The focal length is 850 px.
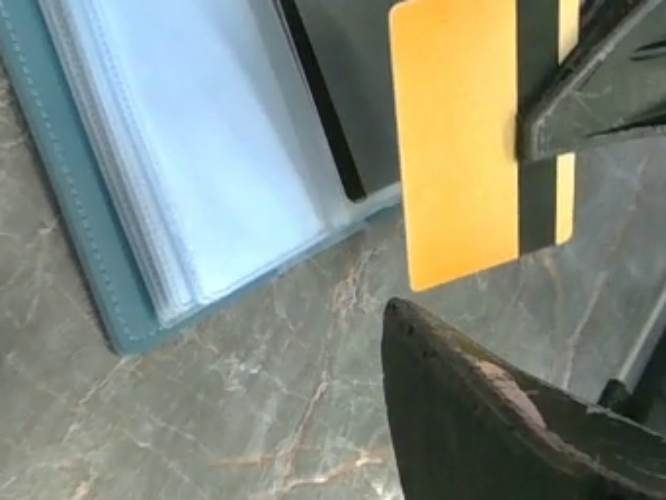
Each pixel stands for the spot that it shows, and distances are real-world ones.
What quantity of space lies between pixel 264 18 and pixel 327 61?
0.03 meters

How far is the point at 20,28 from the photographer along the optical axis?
19.8 cm

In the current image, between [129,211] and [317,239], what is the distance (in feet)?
0.21

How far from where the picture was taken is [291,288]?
0.26m

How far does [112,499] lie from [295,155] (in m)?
0.11

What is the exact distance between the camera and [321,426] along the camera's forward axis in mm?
263

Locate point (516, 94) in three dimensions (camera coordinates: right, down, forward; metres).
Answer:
(0.048, -0.042, 0.234)

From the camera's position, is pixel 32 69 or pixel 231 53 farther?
pixel 231 53

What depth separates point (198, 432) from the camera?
0.759 ft

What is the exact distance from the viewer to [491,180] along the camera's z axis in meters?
0.24

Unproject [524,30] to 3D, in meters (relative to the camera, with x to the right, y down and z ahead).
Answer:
(0.048, -0.057, 0.226)

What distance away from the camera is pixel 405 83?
219 mm

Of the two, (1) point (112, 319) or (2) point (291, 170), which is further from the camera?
(2) point (291, 170)

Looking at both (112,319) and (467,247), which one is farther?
(467,247)

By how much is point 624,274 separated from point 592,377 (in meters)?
0.05

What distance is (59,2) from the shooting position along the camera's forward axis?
7.85 inches

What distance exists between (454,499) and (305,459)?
149 mm

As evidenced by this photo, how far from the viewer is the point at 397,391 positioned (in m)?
0.14

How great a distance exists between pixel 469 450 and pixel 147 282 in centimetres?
12.7

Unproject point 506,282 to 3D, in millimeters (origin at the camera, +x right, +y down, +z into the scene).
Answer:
(63, 12, 333)

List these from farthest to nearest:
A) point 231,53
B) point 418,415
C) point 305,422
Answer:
1. point 305,422
2. point 231,53
3. point 418,415

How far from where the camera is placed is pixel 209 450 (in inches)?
9.20

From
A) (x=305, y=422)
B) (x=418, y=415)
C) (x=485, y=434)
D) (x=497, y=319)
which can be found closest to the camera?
(x=485, y=434)
